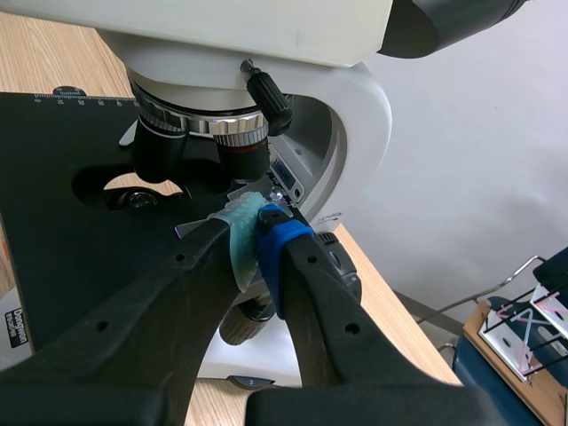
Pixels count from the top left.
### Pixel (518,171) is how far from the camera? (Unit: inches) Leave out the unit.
41.8

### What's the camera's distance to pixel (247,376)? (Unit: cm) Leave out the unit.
29.3

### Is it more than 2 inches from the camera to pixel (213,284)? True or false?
true

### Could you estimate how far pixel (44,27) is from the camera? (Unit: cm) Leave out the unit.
52.4

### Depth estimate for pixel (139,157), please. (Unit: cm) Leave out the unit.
15.9

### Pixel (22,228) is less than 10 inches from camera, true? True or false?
true

